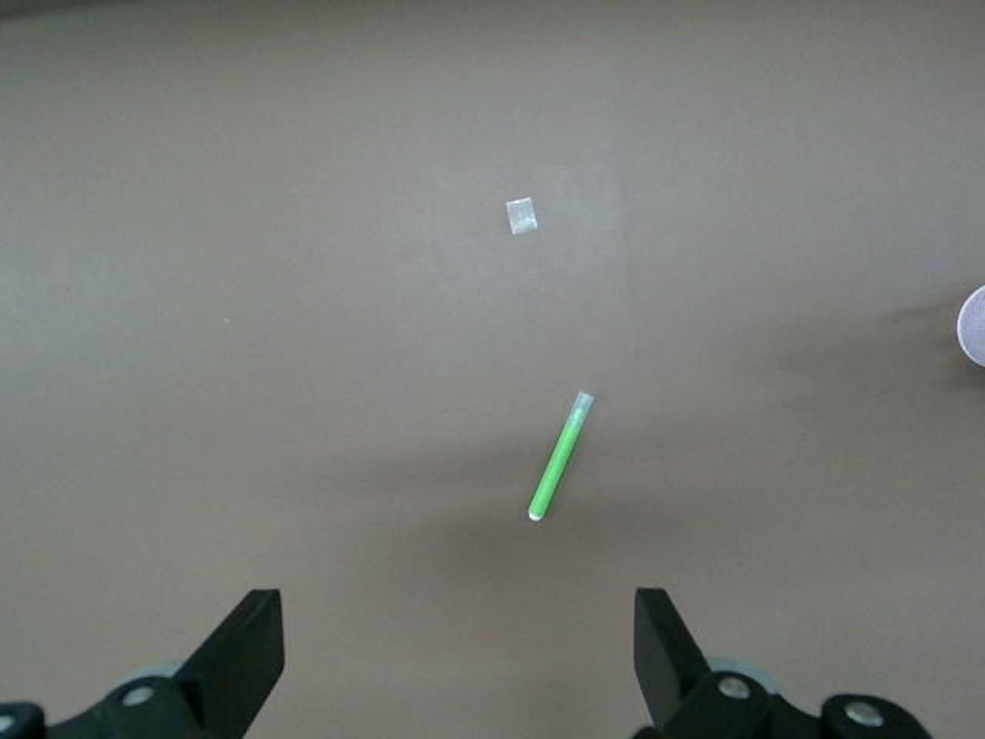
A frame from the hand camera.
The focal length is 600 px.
Input: If the jaws kept going straight ahead, would they pass within 4 cm of the green pen?
Output: No.
Input: Along the approach vector, what's the offset from the TCP to the green pen? No need to be exact.
Output: 40 cm.
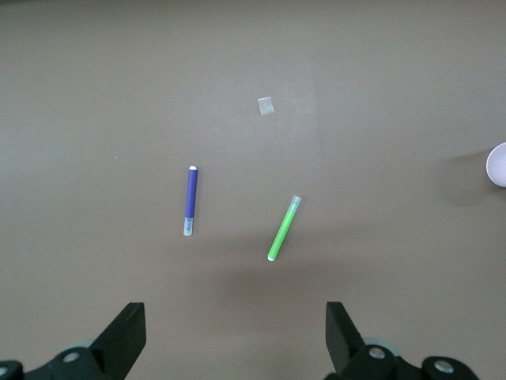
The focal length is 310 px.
Input: Along the approach vector, what's the offset from the TCP to the purple pen at pixel (192, 172)? No need to be exact.
Output: 42 cm.
